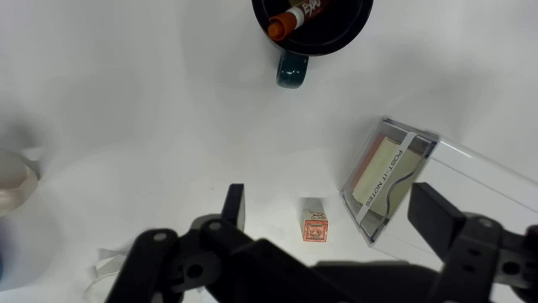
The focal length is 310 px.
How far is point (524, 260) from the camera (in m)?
0.111
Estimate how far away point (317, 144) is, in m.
0.393
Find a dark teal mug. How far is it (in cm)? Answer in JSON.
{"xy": [292, 71], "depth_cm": 29.0}
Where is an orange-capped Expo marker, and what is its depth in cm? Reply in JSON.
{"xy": [290, 23], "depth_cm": 25.5}
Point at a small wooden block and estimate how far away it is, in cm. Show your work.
Location: (315, 225)
Edges: (314, 209), (314, 241)
Span in the image = 241 - 209 = 32 px
Real span ~ 4.0 cm
Distance from the camera = focal length * real span / span in the image = 310 * 4.0 / 32 = 38.8 cm
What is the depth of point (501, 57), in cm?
36.6
